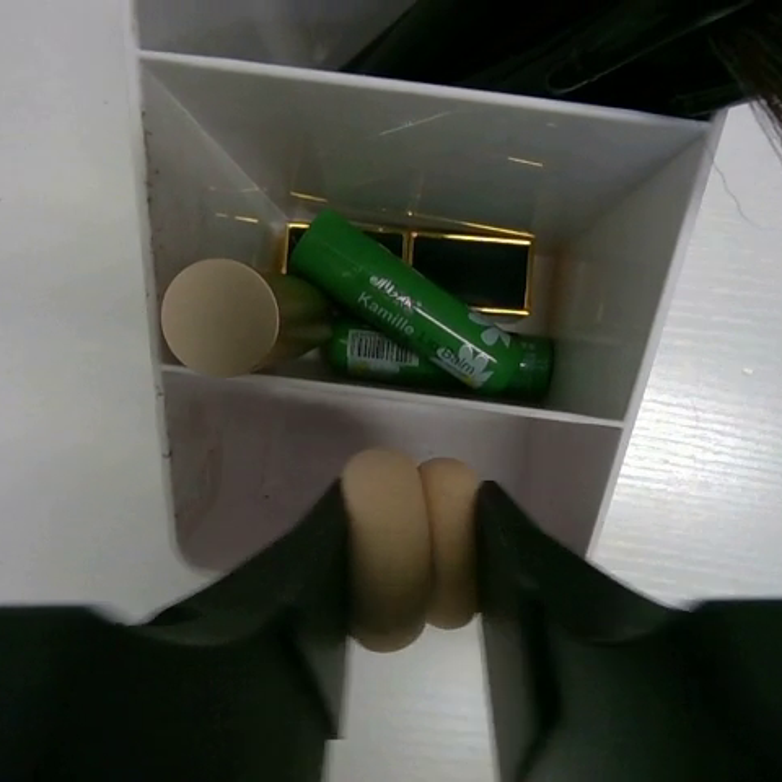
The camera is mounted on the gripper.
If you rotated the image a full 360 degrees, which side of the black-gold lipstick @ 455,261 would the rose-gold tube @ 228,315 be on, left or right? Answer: left
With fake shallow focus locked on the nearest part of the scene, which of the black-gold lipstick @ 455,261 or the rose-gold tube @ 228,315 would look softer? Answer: the black-gold lipstick
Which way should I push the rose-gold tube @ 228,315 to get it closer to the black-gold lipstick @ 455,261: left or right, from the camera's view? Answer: right
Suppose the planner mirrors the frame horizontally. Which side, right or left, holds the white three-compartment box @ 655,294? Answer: left
